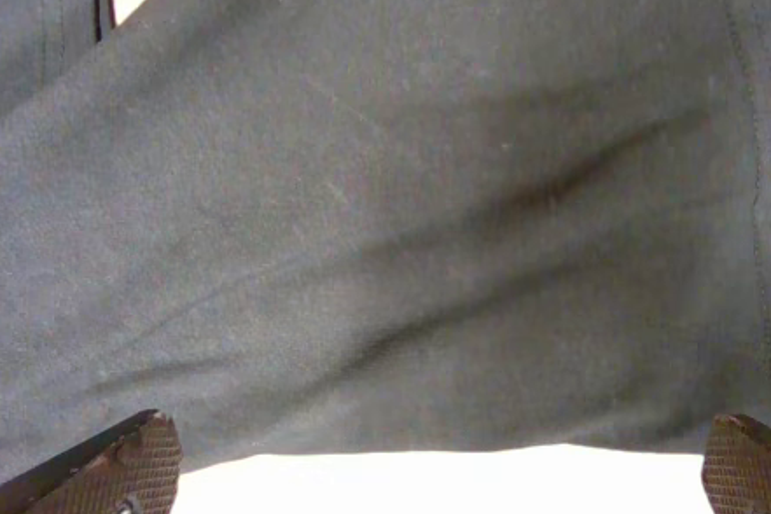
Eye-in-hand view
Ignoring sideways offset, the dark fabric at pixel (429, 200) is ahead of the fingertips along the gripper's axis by 11.7 centimeters.
